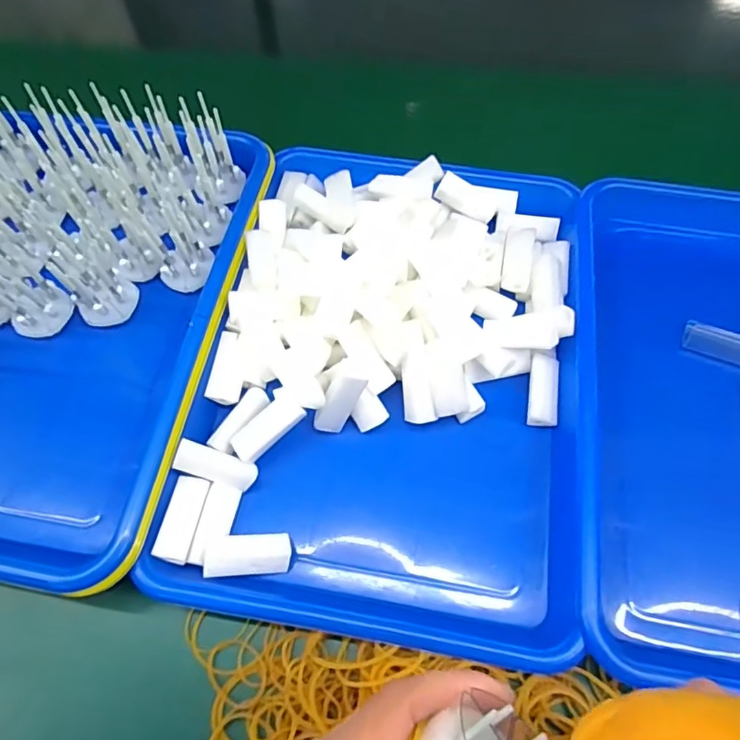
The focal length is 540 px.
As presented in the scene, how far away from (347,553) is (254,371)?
12.6 cm

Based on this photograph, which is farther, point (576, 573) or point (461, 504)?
point (461, 504)

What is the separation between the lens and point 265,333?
1.136ft

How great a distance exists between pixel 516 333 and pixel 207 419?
20.4 cm

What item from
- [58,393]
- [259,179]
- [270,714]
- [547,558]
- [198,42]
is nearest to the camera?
[270,714]

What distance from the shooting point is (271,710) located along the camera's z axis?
0.273 meters

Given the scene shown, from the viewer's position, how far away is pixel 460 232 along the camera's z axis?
374 mm

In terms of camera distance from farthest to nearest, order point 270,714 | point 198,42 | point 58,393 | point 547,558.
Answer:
point 198,42
point 58,393
point 547,558
point 270,714

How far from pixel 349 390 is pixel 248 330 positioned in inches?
3.03

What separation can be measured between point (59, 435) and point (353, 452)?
0.603ft

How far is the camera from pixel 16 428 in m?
0.345

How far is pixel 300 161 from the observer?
1.385ft

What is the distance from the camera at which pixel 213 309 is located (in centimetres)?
34.4

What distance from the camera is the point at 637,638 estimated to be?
0.287 metres

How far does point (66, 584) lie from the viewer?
0.886ft

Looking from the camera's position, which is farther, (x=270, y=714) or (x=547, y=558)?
(x=547, y=558)

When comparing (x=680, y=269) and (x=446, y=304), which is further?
(x=680, y=269)

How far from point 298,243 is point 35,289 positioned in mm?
177

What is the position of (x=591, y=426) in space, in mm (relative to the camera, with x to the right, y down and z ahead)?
(129, 33, 316)

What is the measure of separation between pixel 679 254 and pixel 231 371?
0.343 m

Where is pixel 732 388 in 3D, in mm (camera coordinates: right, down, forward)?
(236, 12, 354)

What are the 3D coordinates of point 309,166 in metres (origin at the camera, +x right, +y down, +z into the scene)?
(-0.047, -0.159, 0.423)

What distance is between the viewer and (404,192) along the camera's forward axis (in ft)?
1.327
